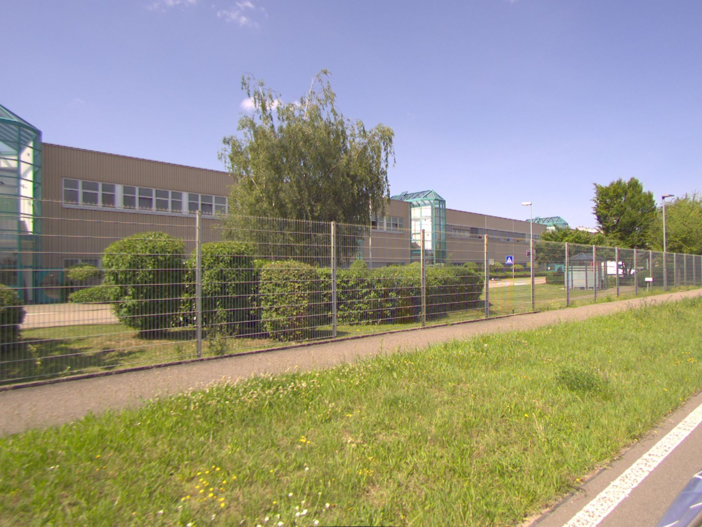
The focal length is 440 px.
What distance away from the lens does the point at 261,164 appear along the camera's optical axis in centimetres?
1958

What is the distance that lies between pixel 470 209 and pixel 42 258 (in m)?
54.9

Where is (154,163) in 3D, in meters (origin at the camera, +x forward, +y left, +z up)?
(34.47, 15.49, 7.59)

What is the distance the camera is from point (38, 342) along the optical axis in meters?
7.88

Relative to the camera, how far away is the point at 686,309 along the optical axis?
11076 mm

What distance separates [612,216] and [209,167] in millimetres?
39015

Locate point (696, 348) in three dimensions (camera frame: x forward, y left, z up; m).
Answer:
(6.94, -5.56, -1.31)

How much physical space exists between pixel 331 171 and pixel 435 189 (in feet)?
133

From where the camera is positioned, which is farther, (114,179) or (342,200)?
(114,179)

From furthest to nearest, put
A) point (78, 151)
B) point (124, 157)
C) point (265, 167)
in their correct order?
1. point (124, 157)
2. point (78, 151)
3. point (265, 167)

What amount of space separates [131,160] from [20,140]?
7665mm

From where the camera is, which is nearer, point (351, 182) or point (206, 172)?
point (351, 182)

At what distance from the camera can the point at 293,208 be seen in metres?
18.3

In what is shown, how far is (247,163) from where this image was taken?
2030cm

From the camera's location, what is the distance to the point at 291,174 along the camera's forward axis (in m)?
18.1

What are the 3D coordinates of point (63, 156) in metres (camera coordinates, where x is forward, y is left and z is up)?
(30.29, 19.82, 7.10)

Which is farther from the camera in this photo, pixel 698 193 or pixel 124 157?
pixel 698 193

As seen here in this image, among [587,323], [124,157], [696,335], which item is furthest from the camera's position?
[124,157]

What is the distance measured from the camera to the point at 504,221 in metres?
74.9

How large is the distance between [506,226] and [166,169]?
58441 millimetres

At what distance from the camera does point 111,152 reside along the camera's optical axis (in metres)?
32.3

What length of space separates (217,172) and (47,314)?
65.5 feet

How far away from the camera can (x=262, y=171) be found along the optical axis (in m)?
19.2
